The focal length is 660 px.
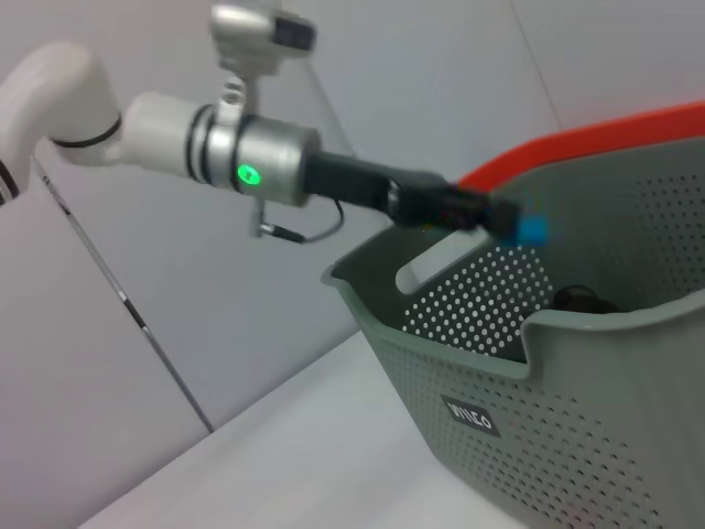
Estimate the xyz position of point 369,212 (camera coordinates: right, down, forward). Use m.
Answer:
(0.015, -0.082, 0.989)

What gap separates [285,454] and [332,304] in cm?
28.2

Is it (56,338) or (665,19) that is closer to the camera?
(665,19)

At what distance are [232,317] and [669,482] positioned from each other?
0.697 m

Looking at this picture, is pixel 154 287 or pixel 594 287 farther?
pixel 154 287

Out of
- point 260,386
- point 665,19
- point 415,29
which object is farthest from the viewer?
point 260,386

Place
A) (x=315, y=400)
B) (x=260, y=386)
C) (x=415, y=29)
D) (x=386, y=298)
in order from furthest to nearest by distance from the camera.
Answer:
(x=260, y=386), (x=315, y=400), (x=415, y=29), (x=386, y=298)

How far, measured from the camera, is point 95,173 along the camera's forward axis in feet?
2.751

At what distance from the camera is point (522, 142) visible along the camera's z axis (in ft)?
2.208

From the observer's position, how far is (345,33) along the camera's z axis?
0.831 meters

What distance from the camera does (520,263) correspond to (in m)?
0.643

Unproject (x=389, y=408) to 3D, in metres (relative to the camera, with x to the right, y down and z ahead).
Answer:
(0.033, 0.153, 0.724)

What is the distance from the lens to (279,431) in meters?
0.807

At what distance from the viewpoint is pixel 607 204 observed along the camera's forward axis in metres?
0.581

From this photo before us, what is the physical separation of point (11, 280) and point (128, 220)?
0.500 ft

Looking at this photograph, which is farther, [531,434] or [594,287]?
[594,287]

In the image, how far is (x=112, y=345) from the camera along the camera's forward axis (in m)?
0.867

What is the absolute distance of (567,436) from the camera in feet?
1.133

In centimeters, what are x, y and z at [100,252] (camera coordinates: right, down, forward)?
(-32.7, -1.8, 85.1)

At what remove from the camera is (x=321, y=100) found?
0.948 meters

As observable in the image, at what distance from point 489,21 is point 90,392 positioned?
0.651 metres

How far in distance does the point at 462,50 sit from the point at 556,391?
450mm

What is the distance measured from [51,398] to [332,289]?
0.393 m
